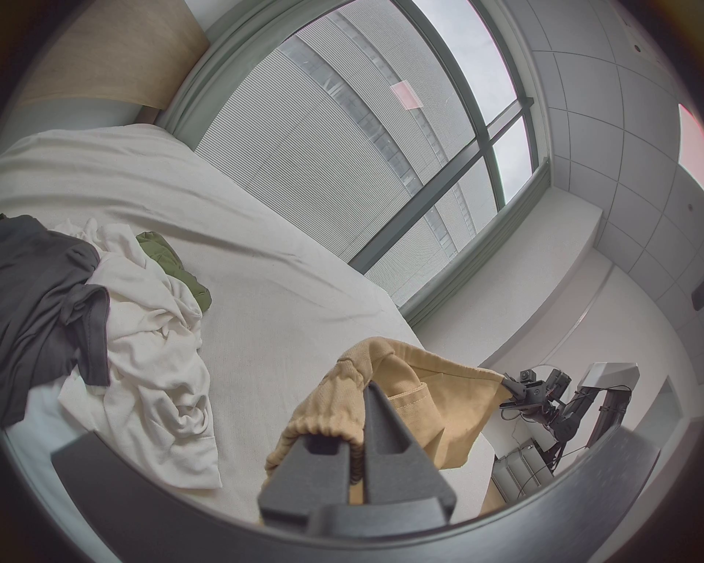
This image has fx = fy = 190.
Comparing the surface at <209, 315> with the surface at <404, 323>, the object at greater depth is the surface at <404, 323>.
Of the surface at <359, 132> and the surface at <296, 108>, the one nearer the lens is the surface at <296, 108>.
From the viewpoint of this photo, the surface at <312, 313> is 51 cm away.
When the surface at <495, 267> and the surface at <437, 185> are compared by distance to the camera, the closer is the surface at <437, 185>.
